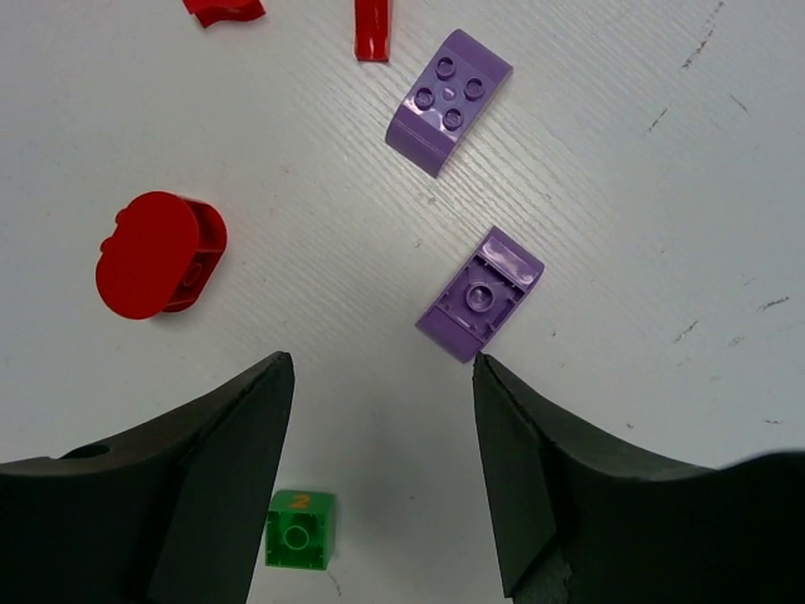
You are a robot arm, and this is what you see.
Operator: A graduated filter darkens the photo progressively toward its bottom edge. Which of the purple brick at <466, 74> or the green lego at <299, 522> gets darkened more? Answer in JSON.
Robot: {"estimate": "the green lego"}
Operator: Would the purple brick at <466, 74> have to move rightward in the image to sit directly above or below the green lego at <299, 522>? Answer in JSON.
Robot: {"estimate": "no"}
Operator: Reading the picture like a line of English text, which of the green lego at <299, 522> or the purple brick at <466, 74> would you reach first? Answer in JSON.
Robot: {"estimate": "the green lego"}
